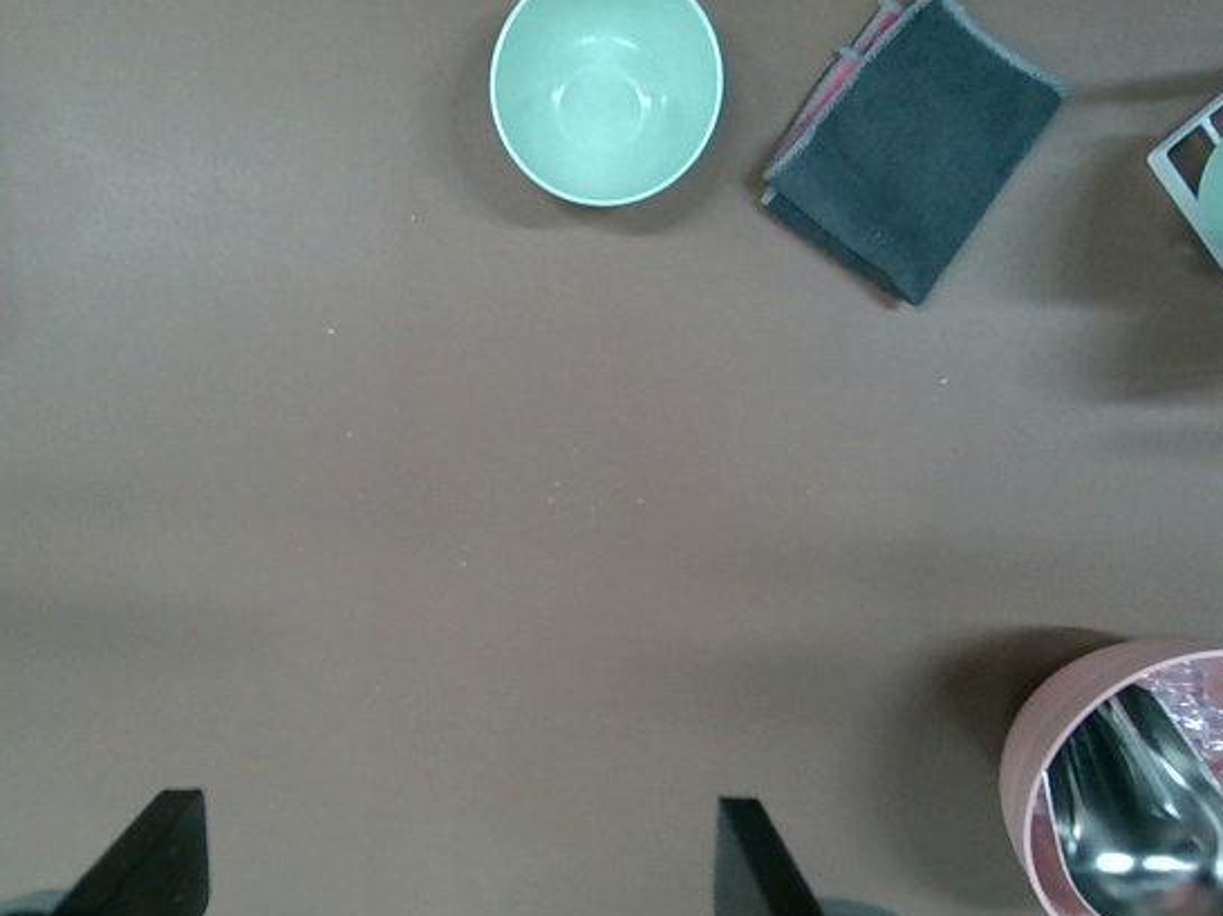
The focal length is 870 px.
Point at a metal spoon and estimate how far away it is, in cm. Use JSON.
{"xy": [1143, 823], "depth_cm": 50.1}
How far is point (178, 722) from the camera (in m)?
0.579
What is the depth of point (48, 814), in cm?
59.6
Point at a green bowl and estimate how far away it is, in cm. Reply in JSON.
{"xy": [605, 66], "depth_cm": 48.6}
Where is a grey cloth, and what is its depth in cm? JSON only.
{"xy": [910, 151], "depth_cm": 48.5}
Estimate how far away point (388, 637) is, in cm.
56.3
